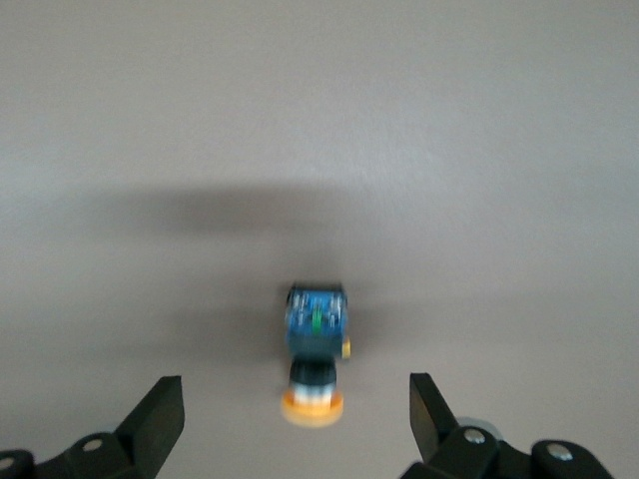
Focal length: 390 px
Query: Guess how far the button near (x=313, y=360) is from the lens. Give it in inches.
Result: 9.2 inches.
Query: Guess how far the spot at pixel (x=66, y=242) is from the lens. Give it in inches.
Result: 9.5 inches.
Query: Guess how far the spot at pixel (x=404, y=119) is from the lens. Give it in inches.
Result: 9.4 inches.
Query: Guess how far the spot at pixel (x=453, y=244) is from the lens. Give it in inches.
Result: 9.9 inches.
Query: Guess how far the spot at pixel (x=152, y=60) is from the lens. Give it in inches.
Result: 9.0 inches.
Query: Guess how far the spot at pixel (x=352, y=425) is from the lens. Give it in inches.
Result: 10.5 inches.
